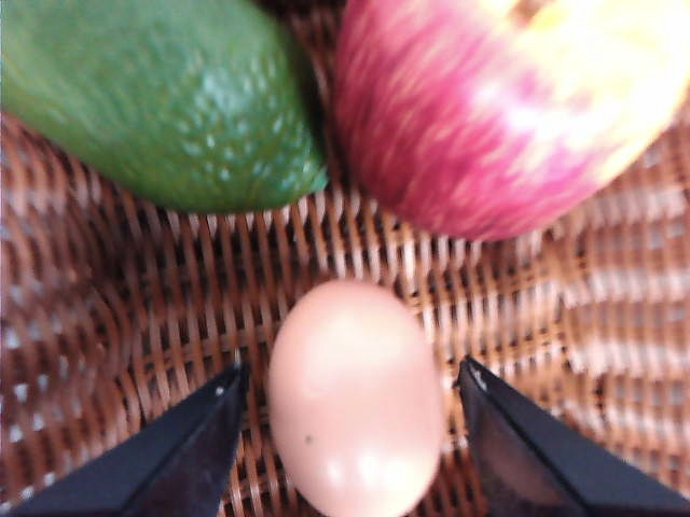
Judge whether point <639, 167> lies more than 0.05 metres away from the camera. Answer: yep
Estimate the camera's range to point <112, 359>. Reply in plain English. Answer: Roughly 0.132 metres.
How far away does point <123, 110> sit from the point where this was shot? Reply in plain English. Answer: Around 0.090 metres.
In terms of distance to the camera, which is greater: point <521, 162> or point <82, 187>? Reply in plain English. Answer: Point <82, 187>, I'd say.
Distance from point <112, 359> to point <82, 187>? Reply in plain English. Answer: They're about 0.046 metres apart.
